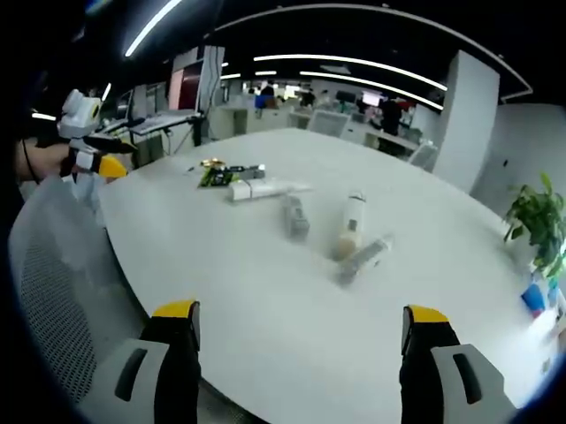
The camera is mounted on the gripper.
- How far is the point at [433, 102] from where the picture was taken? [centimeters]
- Roughly 332.1 centimeters.
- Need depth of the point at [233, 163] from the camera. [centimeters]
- About 50.7 centimeters from the camera.
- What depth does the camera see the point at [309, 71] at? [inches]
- Looks like 163.3 inches.
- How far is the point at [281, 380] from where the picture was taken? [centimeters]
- It's about 12.3 centimeters away.
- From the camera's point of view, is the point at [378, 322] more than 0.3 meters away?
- No.
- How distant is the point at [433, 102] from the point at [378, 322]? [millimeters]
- Approximately 6016 millimeters.
